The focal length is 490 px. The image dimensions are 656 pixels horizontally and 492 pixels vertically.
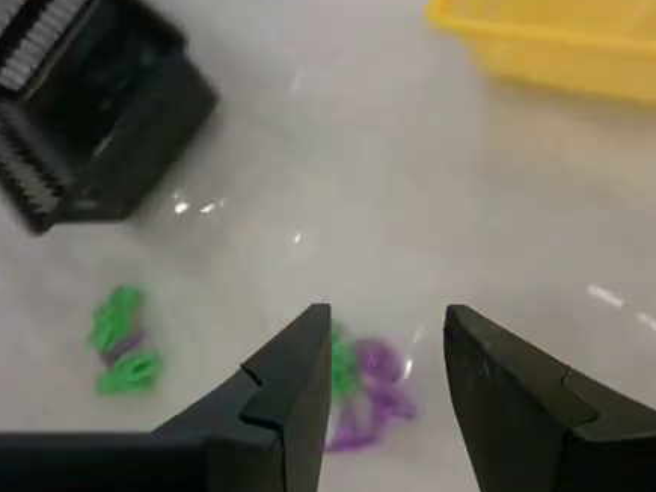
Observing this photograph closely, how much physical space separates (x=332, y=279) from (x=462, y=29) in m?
0.112

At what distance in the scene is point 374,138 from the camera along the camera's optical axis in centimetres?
22.2

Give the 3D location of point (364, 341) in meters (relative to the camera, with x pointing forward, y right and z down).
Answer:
(0.207, 0.016, 0.040)

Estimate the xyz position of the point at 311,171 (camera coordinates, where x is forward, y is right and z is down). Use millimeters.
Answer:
(231, -7, -35)

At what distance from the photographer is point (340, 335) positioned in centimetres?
21.2

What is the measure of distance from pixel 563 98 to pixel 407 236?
0.275 feet

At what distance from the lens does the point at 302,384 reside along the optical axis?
7.0cm

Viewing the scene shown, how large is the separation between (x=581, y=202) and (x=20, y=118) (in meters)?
0.304

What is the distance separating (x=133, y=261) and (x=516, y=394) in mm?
229

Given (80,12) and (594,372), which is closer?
(594,372)

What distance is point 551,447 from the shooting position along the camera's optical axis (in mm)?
62

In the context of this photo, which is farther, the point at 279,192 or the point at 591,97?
the point at 279,192

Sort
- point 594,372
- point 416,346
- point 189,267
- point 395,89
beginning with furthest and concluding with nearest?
point 189,267, point 395,89, point 416,346, point 594,372

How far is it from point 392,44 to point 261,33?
73 mm

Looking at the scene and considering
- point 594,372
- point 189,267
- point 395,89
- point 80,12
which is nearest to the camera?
point 594,372

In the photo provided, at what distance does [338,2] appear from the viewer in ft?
0.795

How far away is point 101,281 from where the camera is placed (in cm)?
26.6

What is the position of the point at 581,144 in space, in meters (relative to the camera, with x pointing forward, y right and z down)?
(0.188, 0.100, -0.040)

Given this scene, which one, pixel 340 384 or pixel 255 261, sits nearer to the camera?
pixel 340 384

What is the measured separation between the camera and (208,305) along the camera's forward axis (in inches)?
9.41

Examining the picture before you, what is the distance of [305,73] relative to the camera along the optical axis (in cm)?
24.2

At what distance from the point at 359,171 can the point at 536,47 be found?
0.291 ft

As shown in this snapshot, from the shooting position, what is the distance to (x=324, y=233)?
22.3 centimetres
